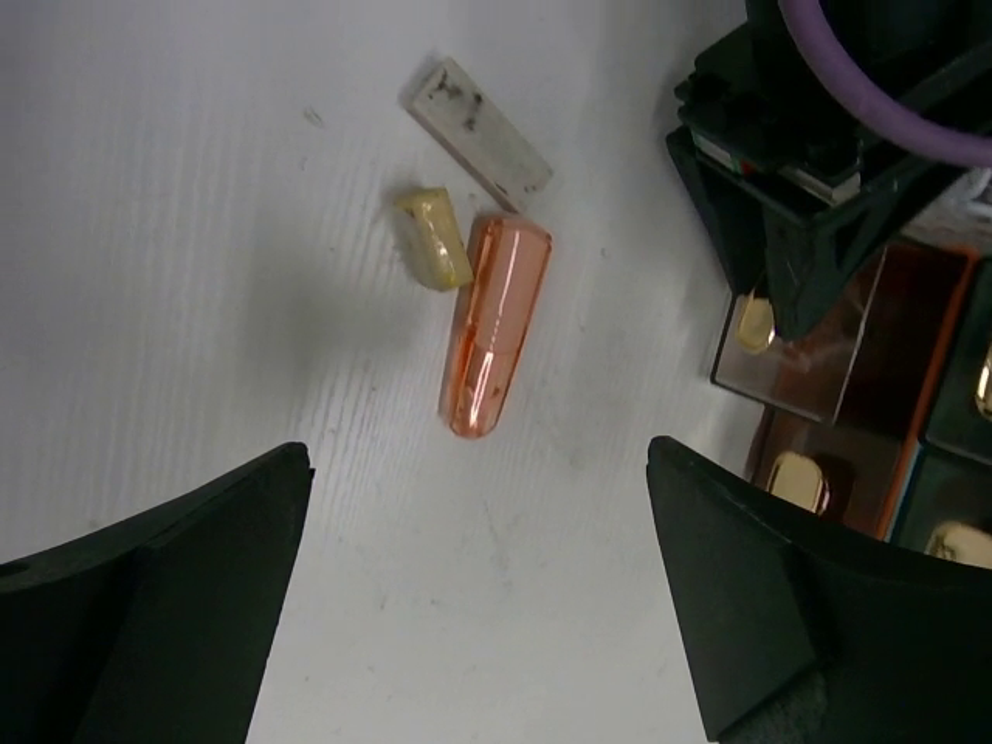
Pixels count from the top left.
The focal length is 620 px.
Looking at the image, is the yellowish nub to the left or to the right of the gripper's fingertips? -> Left
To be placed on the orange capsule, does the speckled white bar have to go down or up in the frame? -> Down
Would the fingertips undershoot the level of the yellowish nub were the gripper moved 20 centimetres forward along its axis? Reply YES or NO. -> NO
